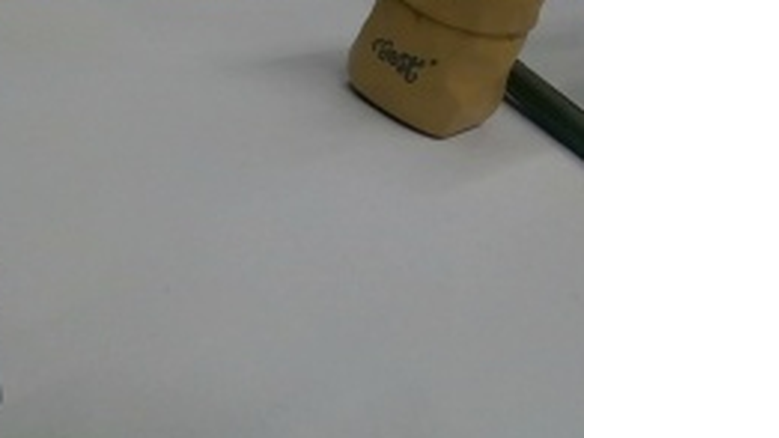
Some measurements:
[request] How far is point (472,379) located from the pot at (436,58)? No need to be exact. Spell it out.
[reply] seventeen centimetres
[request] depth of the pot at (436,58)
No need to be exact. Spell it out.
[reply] thirty-two centimetres
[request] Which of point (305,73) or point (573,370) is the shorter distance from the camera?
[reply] point (573,370)
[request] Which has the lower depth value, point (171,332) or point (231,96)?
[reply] point (171,332)
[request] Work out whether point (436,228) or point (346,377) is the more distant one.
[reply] point (436,228)
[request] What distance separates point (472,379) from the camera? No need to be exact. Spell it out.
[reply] twenty-two centimetres
